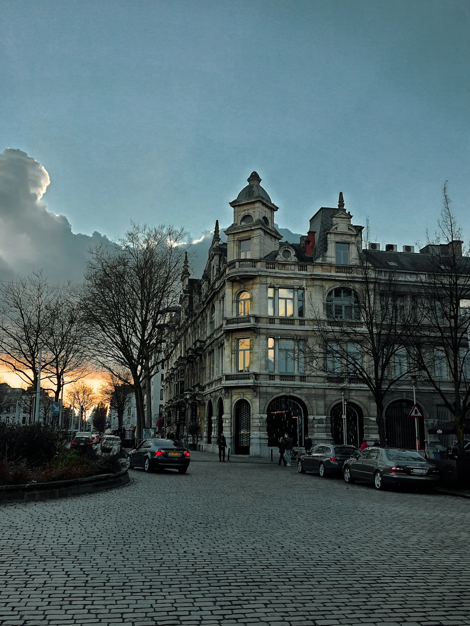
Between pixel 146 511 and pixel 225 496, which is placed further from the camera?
pixel 225 496

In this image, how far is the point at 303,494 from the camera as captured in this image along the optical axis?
18055mm

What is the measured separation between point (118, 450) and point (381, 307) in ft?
59.4

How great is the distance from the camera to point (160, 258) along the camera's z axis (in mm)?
41356

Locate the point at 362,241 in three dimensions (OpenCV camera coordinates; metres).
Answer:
(9.15, -5.19, 42.62)

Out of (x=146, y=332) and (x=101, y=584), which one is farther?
(x=146, y=332)

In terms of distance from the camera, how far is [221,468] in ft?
99.3

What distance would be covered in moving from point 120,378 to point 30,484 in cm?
2849

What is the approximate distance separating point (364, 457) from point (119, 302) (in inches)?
890

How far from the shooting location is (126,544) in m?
9.22

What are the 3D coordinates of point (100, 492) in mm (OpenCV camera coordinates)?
(-3848, 5133, 16937)

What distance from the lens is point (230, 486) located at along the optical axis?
20.0 meters

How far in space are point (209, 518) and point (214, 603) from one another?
6.12 m

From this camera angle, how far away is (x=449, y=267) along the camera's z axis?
91.3 feet

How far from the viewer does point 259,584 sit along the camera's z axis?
702 centimetres

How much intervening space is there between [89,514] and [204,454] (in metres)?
36.0

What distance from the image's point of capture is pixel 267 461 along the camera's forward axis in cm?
4006

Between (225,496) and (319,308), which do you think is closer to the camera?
(225,496)

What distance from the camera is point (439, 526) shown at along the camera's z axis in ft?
40.2

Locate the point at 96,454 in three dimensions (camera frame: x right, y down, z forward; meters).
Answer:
(-5.33, 5.44, 22.82)

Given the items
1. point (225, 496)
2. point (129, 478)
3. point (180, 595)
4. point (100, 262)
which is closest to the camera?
point (180, 595)

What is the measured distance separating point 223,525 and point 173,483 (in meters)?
9.76

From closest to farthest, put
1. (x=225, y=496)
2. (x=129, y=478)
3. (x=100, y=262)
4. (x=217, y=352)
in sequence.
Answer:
(x=225, y=496) < (x=129, y=478) < (x=100, y=262) < (x=217, y=352)
